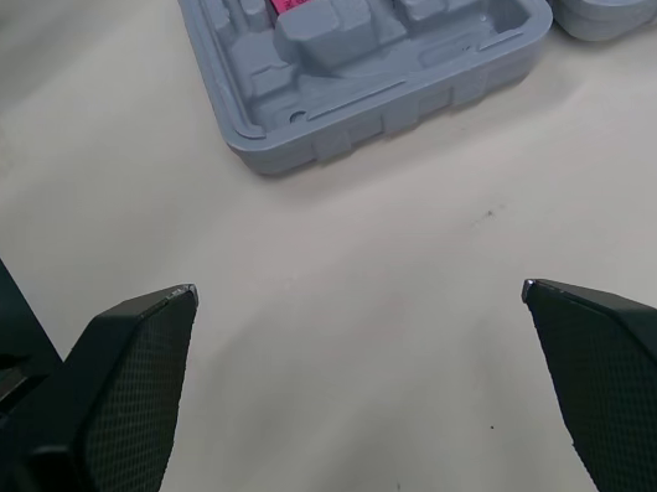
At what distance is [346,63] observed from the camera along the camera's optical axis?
0.187 metres

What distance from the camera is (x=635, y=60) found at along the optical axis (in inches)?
6.86

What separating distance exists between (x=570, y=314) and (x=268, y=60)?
155 mm

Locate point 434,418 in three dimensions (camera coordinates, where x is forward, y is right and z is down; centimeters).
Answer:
(13.5, 2.9, 4.8)

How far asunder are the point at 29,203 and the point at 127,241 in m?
0.051

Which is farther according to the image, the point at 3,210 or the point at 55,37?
the point at 55,37

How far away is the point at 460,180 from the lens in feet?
0.539

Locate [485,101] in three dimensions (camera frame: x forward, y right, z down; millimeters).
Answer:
(176, 56, -52)

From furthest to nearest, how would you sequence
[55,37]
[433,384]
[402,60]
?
[55,37] → [402,60] → [433,384]

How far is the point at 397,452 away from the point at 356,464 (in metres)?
0.012

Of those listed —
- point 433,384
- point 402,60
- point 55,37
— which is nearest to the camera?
point 433,384

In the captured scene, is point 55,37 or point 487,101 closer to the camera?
point 487,101

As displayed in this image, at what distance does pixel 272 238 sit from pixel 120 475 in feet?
0.357

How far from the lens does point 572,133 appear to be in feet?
0.540

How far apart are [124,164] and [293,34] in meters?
0.083

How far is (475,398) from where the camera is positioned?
0.135 metres

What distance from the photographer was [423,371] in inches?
5.52

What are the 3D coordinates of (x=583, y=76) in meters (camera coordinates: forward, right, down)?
(0.174, 0.090, -0.060)

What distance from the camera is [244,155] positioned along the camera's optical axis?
0.542ft

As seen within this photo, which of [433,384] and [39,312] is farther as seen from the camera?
[39,312]

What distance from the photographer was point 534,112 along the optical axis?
17.1 cm

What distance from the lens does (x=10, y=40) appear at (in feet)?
0.803

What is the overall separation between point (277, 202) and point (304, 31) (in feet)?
0.227
